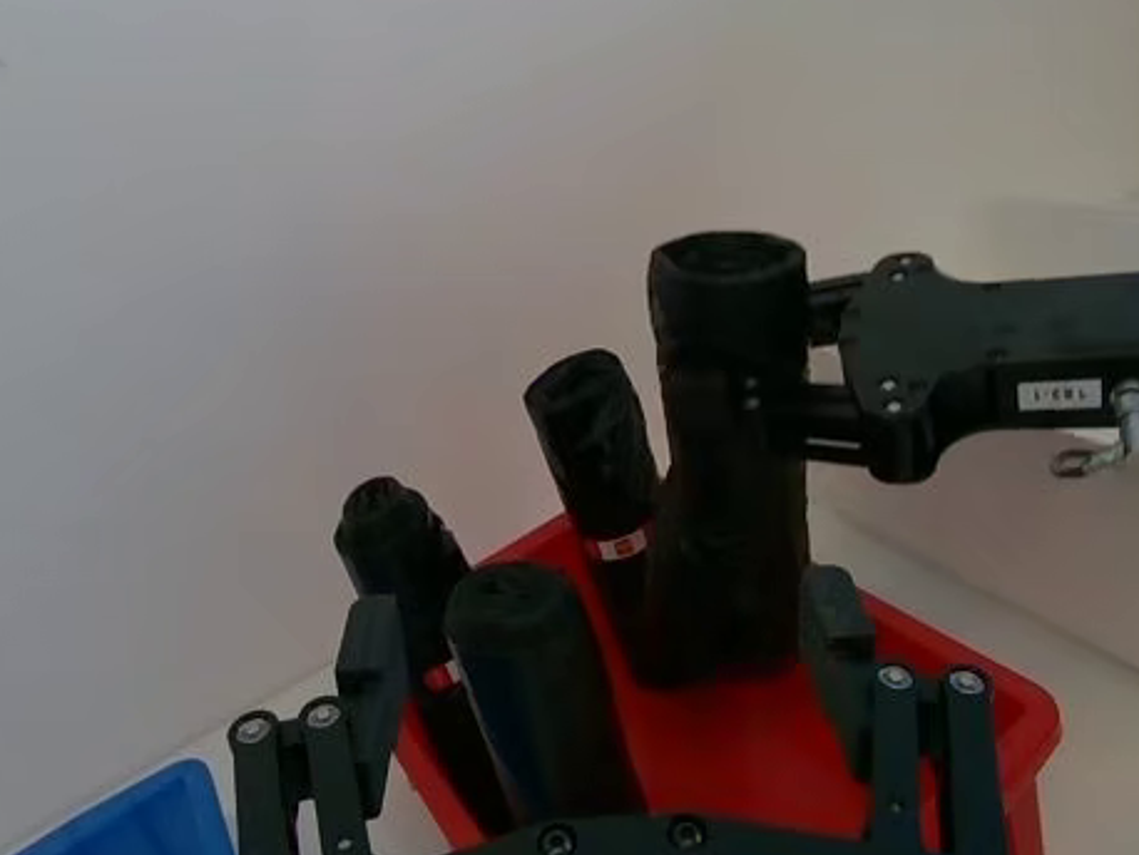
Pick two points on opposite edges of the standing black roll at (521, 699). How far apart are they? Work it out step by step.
Physical span ≈ 3.9 cm
Edge pixels: (476, 714), (605, 674)
Apparent span = sqrt((605 - 476)^2 + (714 - 674)^2) = 135 px
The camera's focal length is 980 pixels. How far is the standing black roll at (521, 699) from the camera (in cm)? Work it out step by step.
Depth = focal length * physical span / apparent span = 980 * 3.9 / 135 = 28.3 cm
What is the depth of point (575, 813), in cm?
29.1
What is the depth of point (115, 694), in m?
0.487
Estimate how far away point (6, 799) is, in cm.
47.0
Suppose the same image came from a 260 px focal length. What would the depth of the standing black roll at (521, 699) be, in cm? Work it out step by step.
Depth = focal length * physical span / apparent span = 260 * 3.9 / 135 = 7.5 cm
